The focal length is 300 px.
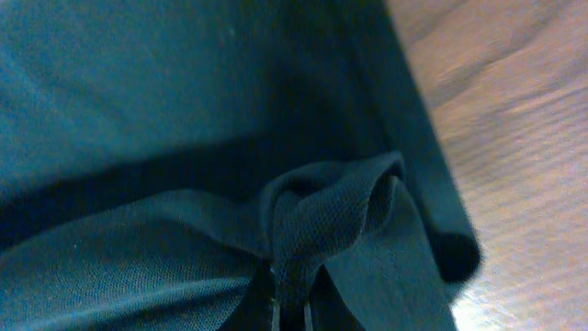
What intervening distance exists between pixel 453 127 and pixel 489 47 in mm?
33

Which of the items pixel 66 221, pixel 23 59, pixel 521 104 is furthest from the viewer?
pixel 66 221

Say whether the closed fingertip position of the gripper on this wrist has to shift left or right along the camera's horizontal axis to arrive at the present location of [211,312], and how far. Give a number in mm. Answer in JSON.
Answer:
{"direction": "left", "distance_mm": 43}

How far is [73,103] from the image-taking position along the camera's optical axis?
0.146 meters

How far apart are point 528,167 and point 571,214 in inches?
1.01

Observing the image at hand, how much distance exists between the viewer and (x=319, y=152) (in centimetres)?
13.3

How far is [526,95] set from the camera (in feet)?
0.376

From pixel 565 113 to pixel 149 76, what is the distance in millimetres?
174

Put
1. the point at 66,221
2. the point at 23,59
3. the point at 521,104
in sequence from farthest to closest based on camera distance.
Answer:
the point at 66,221, the point at 23,59, the point at 521,104

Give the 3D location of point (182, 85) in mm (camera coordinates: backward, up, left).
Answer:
(-136, 36, 50)

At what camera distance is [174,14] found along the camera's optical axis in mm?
130

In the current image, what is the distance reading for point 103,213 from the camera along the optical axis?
15.9 centimetres

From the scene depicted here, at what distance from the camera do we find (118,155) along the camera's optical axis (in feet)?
0.491

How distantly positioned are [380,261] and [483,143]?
0.066 m

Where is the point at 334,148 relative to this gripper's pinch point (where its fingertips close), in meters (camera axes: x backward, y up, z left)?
(-0.036, 0.042, -0.019)

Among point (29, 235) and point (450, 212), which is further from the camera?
point (29, 235)

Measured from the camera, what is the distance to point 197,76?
134 millimetres

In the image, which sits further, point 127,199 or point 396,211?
point 127,199

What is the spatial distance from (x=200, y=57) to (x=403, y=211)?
0.366ft

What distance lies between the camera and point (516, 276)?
0.413 ft

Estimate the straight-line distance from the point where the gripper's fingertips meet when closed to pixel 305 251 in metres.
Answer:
0.012

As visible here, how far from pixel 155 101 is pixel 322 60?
0.259ft

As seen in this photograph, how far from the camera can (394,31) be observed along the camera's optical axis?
11.9cm

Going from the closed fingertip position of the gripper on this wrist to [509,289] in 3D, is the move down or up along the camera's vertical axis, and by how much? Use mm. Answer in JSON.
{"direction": "down", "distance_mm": 19}

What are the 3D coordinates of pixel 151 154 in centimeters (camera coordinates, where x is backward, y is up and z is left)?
(-14.6, 0.5, 6.9)

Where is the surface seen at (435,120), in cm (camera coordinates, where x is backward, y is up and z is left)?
(-12.2, 1.8, -5.9)
